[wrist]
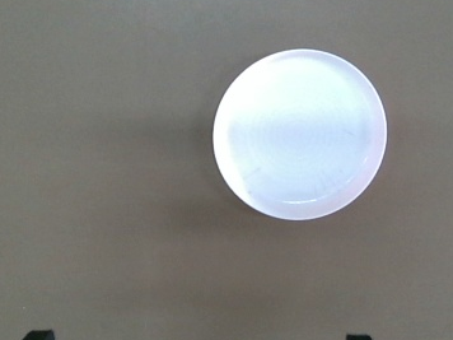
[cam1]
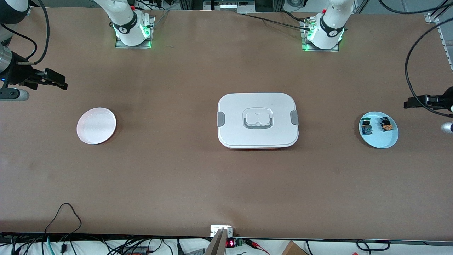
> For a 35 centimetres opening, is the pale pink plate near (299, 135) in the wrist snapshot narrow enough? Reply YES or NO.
YES.
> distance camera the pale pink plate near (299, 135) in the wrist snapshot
54.2 centimetres.
